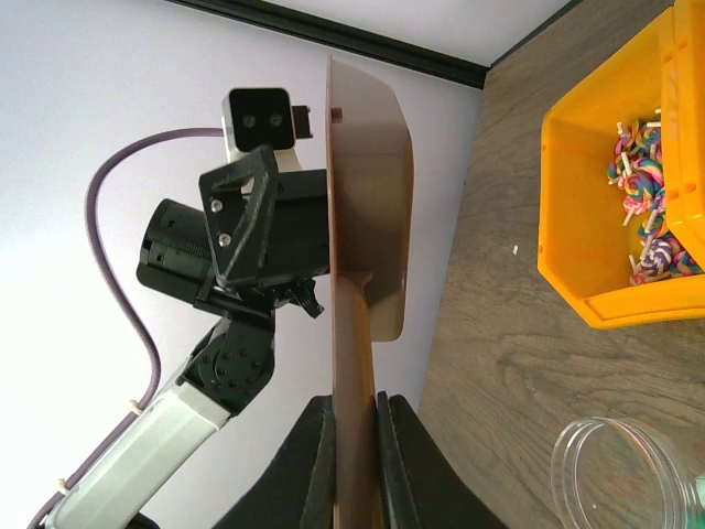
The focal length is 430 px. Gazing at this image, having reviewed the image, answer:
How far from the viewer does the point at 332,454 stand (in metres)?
0.069

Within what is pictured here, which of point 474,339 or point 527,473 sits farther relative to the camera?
point 474,339

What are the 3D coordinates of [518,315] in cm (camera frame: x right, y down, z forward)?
(19.1, 5.8, 48.8)

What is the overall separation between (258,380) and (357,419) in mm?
283

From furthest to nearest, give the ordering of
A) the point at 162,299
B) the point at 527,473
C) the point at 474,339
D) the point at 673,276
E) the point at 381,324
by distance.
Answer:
the point at 162,299 → the point at 474,339 → the point at 527,473 → the point at 673,276 → the point at 381,324

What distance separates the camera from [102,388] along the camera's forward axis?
676 millimetres

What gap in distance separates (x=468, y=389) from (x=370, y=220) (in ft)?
1.656

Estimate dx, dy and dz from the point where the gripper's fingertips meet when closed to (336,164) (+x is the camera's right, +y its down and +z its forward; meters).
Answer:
(-0.005, -0.060, 0.016)

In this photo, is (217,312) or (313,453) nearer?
(313,453)

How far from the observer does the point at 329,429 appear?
0.076m

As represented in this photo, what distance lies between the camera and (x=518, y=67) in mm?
596

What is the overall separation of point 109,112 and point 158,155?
95 mm

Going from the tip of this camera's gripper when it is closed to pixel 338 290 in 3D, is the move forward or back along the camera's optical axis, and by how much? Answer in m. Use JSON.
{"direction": "forward", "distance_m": 0.018}

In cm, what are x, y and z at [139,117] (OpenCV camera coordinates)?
(-33.0, -23.0, 66.7)

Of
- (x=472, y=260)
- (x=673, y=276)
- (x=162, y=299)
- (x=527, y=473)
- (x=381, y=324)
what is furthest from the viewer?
(x=162, y=299)

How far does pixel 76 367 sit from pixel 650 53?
795mm

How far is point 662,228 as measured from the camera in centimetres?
30.9

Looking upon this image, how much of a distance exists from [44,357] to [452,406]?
2.035 feet

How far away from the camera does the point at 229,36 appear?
2.252ft

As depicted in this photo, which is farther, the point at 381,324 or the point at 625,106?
the point at 625,106

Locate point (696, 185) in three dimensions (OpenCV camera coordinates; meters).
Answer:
(0.178, -0.040, 0.218)

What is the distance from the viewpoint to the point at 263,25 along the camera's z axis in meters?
0.687

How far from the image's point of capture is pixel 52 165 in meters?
0.646

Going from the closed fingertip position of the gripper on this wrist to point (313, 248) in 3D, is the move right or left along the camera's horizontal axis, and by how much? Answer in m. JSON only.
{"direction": "left", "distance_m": 0.025}

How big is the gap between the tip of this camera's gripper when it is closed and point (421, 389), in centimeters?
72.1

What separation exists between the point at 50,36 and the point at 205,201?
61.5 cm

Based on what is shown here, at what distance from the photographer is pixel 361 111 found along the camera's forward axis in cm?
11.8
